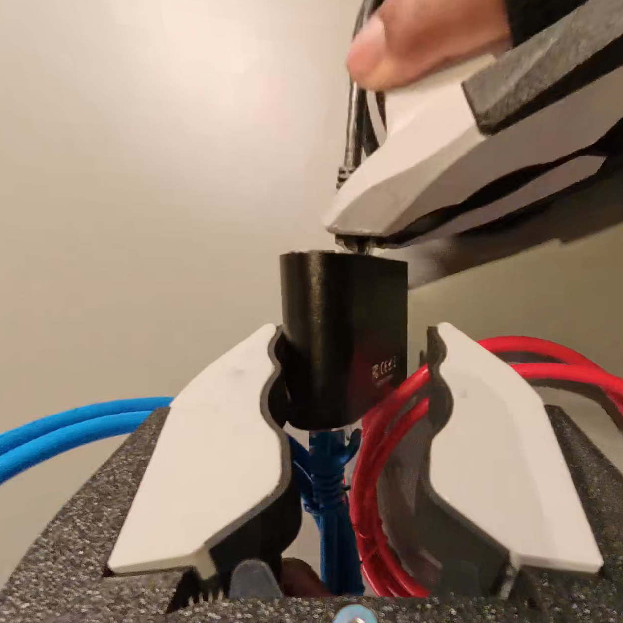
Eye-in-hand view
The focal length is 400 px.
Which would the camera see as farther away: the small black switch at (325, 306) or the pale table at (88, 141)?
the pale table

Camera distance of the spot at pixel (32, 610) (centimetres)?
5.5 centimetres

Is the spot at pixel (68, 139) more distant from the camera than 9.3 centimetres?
yes

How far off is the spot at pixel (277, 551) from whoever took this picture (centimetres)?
7.1 centimetres

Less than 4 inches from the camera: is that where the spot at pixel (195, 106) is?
no

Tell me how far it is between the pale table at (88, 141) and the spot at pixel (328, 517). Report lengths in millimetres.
206 millimetres

